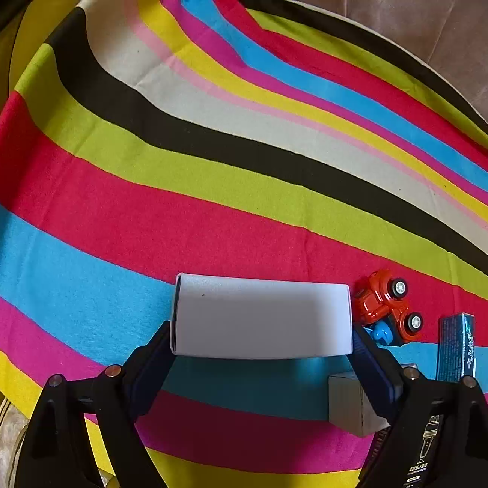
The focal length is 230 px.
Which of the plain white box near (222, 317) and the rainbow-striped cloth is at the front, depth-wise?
It's the plain white box.
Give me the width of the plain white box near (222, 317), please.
About 3.4 cm, judging by the image.
